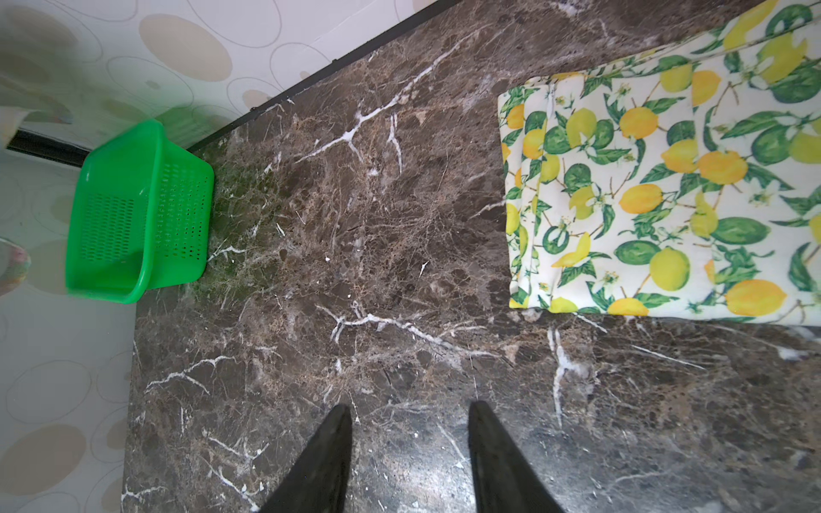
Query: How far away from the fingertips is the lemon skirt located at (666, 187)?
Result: Right now, the lemon skirt located at (666, 187) is 8.9 in from the gripper tips.
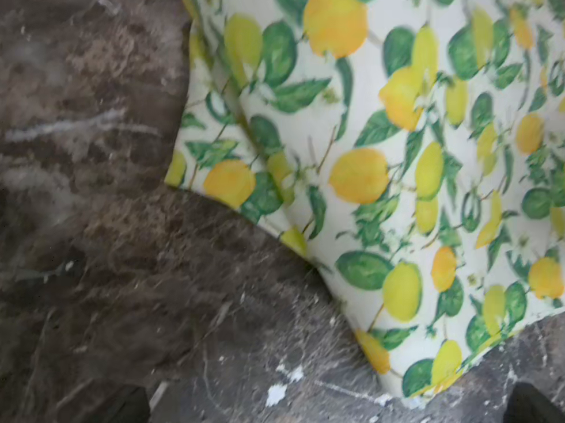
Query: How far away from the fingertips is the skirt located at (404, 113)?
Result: Right now, the skirt located at (404, 113) is 4.0 in from the gripper tips.
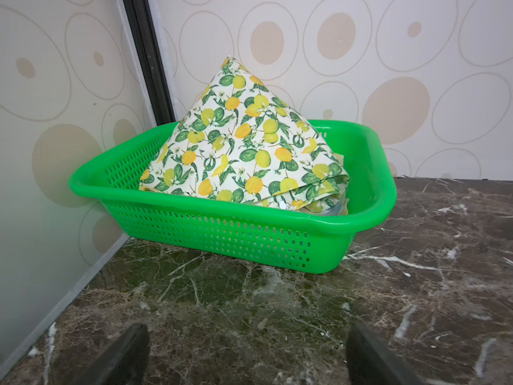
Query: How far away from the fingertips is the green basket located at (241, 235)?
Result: Right now, the green basket located at (241, 235) is 5.8 in from the gripper tips.
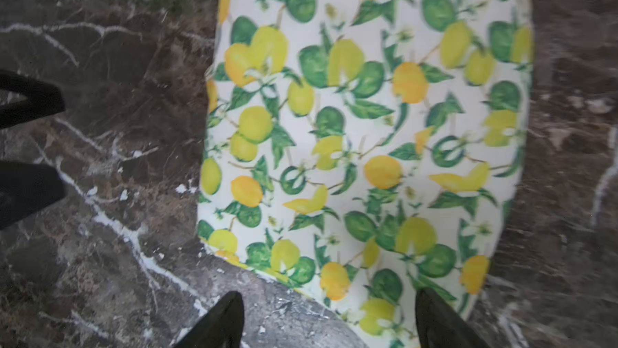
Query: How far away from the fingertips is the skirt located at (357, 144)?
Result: Right now, the skirt located at (357, 144) is 3.5 in from the gripper tips.
